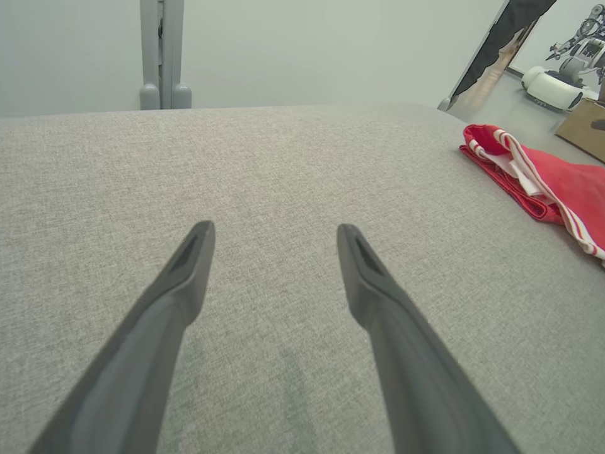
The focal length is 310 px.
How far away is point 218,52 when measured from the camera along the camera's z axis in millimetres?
636

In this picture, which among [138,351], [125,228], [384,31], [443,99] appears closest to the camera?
[138,351]

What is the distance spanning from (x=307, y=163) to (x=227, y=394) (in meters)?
0.204

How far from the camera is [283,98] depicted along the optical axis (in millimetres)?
810

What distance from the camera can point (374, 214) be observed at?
0.257 meters

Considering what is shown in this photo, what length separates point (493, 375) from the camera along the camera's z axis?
18.9 cm

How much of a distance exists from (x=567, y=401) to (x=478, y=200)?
0.623 ft

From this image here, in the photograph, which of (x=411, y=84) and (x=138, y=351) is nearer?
(x=138, y=351)

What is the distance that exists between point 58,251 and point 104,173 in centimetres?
7.3

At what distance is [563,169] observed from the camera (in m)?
0.397

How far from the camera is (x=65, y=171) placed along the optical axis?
19.0cm

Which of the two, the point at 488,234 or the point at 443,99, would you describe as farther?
the point at 443,99

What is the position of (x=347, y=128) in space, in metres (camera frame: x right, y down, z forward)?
(0.054, -0.120, 0.379)

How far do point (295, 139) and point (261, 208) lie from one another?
4.99 inches

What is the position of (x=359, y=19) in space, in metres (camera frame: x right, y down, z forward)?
(0.145, -0.529, 0.775)

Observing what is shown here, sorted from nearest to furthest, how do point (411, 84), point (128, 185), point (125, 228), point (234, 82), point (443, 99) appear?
point (125, 228) < point (128, 185) < point (234, 82) < point (411, 84) < point (443, 99)

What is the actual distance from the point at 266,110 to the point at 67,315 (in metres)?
0.313

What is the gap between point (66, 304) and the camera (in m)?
0.132

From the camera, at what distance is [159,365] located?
64mm

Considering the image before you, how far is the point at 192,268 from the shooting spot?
8.2cm

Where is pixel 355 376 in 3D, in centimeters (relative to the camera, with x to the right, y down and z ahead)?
(2.6, 7.4, 15.8)

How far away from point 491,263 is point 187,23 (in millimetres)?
647

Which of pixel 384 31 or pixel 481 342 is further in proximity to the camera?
pixel 384 31
